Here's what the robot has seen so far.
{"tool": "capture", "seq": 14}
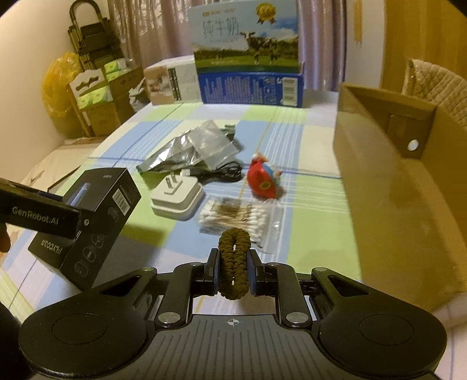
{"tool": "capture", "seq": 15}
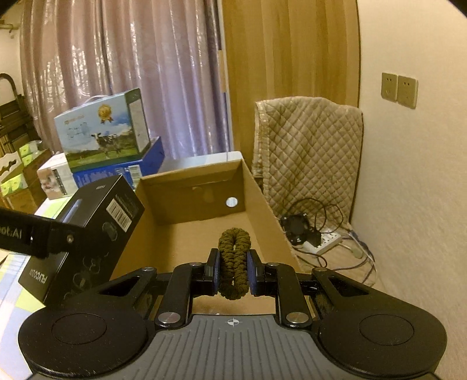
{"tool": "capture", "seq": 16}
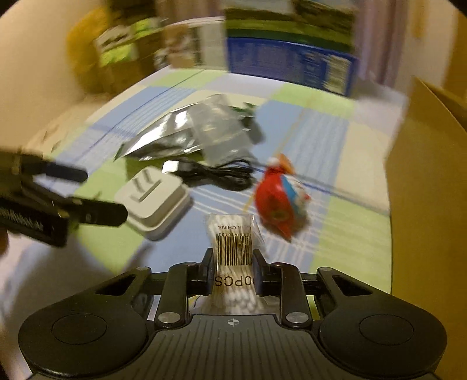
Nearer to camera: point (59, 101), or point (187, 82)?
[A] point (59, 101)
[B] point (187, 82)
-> [B]
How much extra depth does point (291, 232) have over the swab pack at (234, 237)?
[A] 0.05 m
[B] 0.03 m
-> [A]
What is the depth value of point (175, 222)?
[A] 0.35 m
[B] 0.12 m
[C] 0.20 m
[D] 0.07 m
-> [C]
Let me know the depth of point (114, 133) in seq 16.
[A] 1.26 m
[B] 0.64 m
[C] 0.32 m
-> [C]
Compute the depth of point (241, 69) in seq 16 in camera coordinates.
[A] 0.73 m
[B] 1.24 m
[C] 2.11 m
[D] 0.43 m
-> [D]
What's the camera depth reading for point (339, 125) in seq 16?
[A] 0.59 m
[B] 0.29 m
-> [B]
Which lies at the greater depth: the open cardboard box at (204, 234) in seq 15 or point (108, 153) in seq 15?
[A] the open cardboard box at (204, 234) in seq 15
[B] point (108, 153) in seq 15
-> [B]
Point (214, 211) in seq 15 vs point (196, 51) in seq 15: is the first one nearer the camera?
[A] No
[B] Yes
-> [B]
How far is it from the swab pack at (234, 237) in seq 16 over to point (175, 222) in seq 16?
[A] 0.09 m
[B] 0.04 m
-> [A]
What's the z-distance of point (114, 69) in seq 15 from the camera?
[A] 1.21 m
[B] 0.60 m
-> [A]
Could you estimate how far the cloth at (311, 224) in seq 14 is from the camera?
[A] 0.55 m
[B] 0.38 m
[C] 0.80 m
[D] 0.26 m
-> [D]
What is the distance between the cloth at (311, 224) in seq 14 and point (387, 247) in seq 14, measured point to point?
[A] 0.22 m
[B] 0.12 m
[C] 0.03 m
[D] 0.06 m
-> [B]
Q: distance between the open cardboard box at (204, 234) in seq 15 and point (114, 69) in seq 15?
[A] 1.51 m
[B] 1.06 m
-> [A]
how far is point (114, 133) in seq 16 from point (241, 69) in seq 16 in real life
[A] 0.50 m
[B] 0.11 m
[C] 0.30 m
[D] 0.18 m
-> [C]
